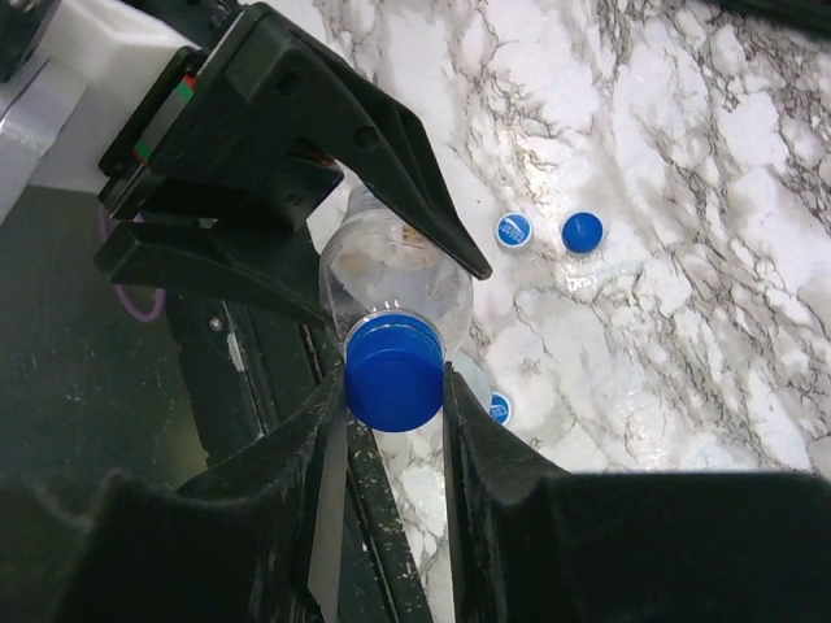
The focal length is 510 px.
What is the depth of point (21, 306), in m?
0.522
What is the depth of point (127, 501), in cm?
3.6
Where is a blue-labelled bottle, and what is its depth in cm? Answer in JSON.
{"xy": [396, 299], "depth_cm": 17.1}
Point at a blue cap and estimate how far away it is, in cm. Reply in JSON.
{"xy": [394, 351], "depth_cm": 13.9}
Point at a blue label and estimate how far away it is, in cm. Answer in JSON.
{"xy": [514, 227], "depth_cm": 40.0}
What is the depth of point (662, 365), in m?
0.382
